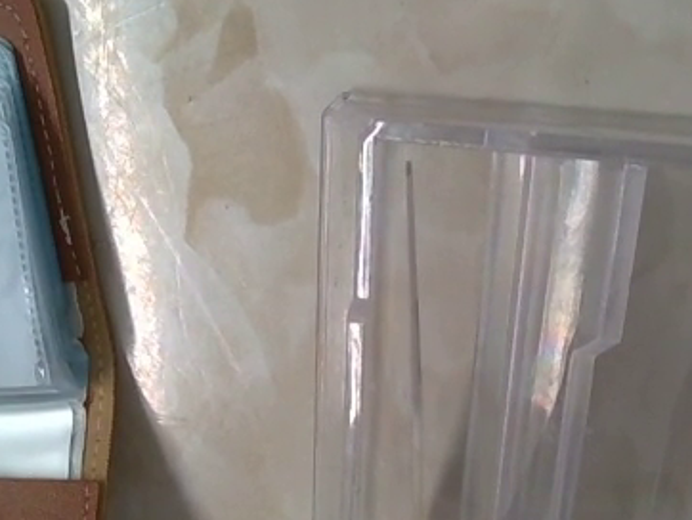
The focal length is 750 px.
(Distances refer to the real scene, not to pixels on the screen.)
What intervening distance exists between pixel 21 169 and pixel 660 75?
0.119 m

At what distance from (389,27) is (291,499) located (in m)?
0.100

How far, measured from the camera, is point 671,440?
0.139 metres

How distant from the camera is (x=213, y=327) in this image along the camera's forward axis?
160 millimetres

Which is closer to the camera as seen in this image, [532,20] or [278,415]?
[532,20]

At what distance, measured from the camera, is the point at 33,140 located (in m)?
0.155

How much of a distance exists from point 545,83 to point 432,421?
69 millimetres

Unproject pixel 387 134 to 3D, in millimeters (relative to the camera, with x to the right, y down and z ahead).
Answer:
(8, -23, 142)

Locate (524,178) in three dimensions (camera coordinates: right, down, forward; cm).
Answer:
(3.3, -1.5, 13.7)

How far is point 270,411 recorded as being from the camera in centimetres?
16.1

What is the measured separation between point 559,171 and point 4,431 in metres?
0.126

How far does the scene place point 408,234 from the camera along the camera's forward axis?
14.5 centimetres

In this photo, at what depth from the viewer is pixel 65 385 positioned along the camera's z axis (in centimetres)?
15.9

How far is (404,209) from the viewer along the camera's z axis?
144mm

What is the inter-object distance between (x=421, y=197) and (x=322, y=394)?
1.82 inches

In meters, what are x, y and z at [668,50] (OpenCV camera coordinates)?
(0.055, -0.036, 0.127)

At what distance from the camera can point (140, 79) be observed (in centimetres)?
15.2

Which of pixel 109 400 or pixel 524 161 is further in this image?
pixel 109 400

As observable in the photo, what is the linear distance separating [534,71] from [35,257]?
0.101 m

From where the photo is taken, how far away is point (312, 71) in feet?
0.471

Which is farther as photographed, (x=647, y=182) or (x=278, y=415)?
(x=278, y=415)
